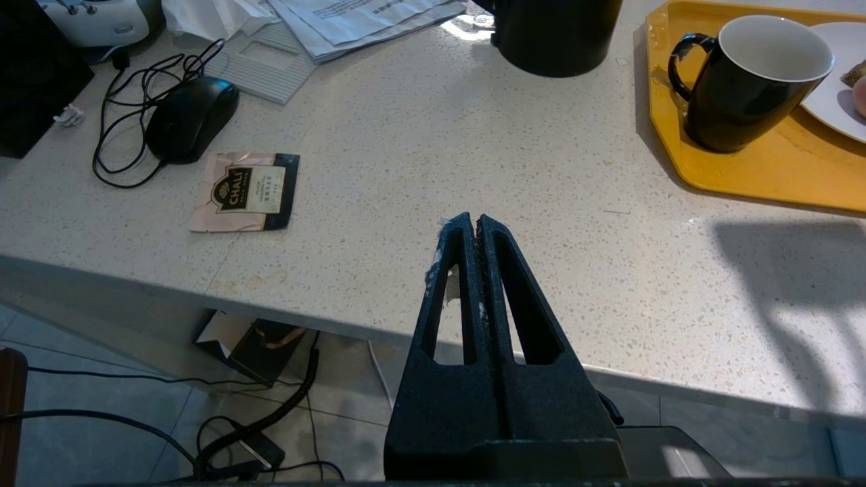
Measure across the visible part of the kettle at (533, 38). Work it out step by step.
Real span ≈ 13.7 cm
Endpoints: (491, 38), (610, 38)
Span in the image = 610 - 491 = 119 px
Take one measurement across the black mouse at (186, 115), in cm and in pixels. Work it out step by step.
Real span ≈ 6.8 cm
Endpoints: (164, 98), (214, 136)
Span in the image = √((214 - 164)² + (136 - 98)²) = 63 px
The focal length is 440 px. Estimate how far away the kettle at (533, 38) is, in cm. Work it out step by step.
Distance from the camera = focal length · real span / span in the image = 440 · 13.7 / 119 = 50.7 cm
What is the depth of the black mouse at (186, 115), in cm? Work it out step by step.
Distance from the camera = focal length · real span / span in the image = 440 · 6.8 / 63 = 47.5 cm
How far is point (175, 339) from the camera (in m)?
0.912
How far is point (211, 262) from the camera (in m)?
0.395
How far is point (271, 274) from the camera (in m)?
0.385
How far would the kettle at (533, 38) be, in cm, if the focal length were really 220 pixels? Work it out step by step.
Distance from the camera = focal length · real span / span in the image = 220 · 13.7 / 119 = 25.3 cm
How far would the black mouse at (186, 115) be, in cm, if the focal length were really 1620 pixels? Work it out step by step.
Distance from the camera = focal length · real span / span in the image = 1620 · 6.8 / 63 = 174.9 cm
